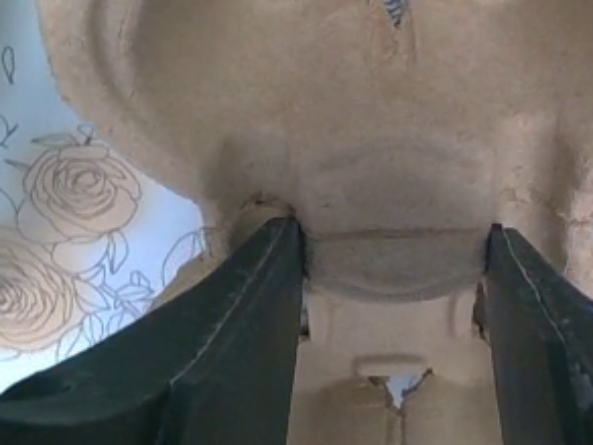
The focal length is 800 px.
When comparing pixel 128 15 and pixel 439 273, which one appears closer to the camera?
pixel 128 15

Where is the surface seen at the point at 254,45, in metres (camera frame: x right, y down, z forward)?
(-0.008, -0.033, 0.148)

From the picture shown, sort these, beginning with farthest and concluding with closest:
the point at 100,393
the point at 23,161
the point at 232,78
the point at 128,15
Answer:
the point at 23,161, the point at 232,78, the point at 128,15, the point at 100,393

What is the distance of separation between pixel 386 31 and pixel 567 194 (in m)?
0.047

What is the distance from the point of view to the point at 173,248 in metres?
0.208

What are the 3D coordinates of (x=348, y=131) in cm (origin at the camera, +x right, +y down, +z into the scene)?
(0.9, -1.6, 13.8)

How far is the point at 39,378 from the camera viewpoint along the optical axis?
0.273 ft

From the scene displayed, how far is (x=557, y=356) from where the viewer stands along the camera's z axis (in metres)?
0.085

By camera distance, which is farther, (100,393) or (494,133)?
(494,133)

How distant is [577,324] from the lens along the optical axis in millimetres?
93

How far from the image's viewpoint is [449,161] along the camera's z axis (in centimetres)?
13.7

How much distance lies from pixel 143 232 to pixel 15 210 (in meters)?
0.031

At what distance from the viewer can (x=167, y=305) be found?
10.6 centimetres

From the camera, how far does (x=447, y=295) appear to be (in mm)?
162

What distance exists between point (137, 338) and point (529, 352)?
4.7cm

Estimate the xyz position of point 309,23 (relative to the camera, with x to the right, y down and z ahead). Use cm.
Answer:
(0.3, -3.8, 15.2)

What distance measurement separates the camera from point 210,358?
0.088 meters

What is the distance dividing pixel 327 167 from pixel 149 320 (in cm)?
4.9

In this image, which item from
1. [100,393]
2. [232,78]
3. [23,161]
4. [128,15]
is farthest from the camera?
[23,161]

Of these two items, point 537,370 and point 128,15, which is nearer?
point 537,370

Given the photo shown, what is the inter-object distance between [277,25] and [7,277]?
0.108m

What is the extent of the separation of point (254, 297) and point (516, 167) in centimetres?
5.9

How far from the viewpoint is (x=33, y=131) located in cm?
19.0
